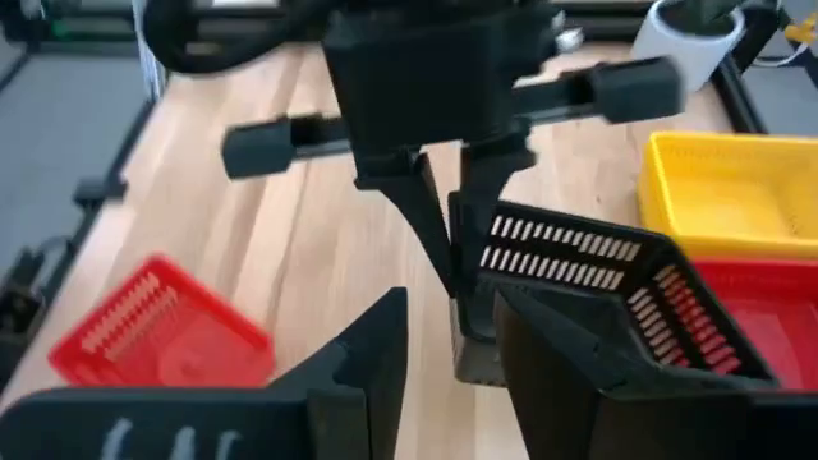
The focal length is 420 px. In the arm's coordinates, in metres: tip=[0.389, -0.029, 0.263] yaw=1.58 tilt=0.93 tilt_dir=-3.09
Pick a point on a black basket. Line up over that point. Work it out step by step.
Black basket: at (552, 248)
Spot straight below the gripper: (444, 435)
Gap right in the image ≈ 0.072 m
Gap up in the image ≈ 0.090 m
Image right, in the arm's axes = (cos(yaw), sin(yaw)) = (cos(1.58), sin(1.58)) = (-0.009, 1.000)
Image up, in the arm's axes = (-sin(yaw), cos(yaw)) = (-1.000, -0.009)
Move = gap right * image right + gap up * image up = 0.072 * (-0.009, 1.000) + 0.090 * (-1.000, -0.009) = (-0.091, 0.071) m
Target = tip + move = (0.389, -0.029) + (-0.091, 0.071) = (0.298, 0.042) m
Distance to move = sqrt((-0.091)^2 + 0.071^2) = 0.115 m
Lined up before moving (within 0.02 m)? 0.115 >= 0.02, so no
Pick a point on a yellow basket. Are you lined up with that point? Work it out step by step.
Yellow basket: at (729, 185)
Spot straight below the gripper: (444, 435)
Gap right in the image ≈ 0.296 m
Gap up in the image ≈ 0.222 m
Image right, in the arm's axes = (cos(yaw), sin(yaw)) = (cos(1.58), sin(1.58)) = (-0.009, 1.000)
Image up, in the arm's axes = (-sin(yaw), cos(yaw)) = (-1.000, -0.009)
Move = gap right * image right + gap up * image up = 0.296 * (-0.009, 1.000) + 0.222 * (-1.000, -0.009) = (-0.225, 0.294) m
Target = tip + move = (0.389, -0.029) + (-0.225, 0.294) = (0.164, 0.265) m
Distance to move = sqrt((-0.225)^2 + 0.294^2) = 0.370 m
Lined up (within 0.02 m)? 0.370 >= 0.02, so no
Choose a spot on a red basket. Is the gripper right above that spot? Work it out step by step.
Red basket: at (162, 337)
Spot straight below the gripper: (444, 435)
Gap right in the image ≈ -0.256 m
Gap up in the image ≈ 0.080 m
Image right, in the arm's axes = (cos(yaw), sin(yaw)) = (cos(1.58), sin(1.58)) = (-0.009, 1.000)
Image up, in the arm's axes = (-sin(yaw), cos(yaw)) = (-1.000, -0.009)
Move = gap right * image right + gap up * image up = -0.256 * (-0.009, 1.000) + 0.080 * (-1.000, -0.009) = (-0.078, -0.257) m
Target = tip + move = (0.389, -0.029) + (-0.078, -0.257) = (0.311, -0.286) m
Distance to move = sqrt((-0.078)^2 + (-0.257)^2) = 0.269 m
Lined up (within 0.02 m)? 0.269 >= 0.02, so no
